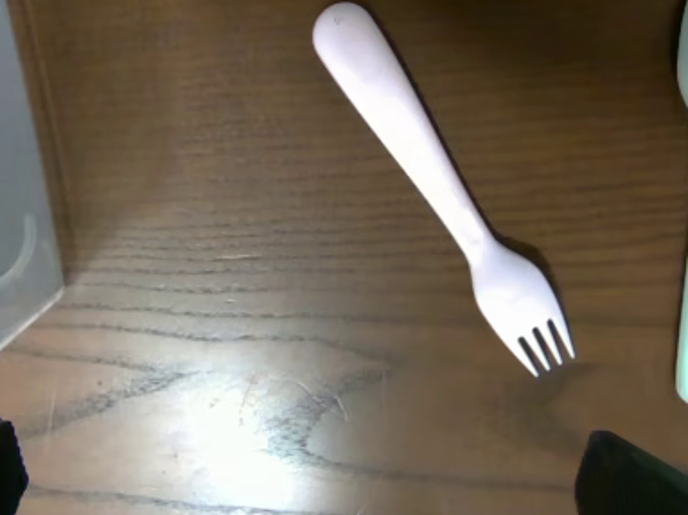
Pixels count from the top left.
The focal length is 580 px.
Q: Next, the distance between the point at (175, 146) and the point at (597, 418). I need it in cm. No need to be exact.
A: 20 cm.
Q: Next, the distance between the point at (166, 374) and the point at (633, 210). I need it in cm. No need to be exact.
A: 19 cm.
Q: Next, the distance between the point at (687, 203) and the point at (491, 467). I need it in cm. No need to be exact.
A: 13 cm.
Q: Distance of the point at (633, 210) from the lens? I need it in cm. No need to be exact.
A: 22 cm.
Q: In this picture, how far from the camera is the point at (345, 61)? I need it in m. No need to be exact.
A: 0.20 m.
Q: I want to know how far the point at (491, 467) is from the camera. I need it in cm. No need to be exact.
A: 25 cm.
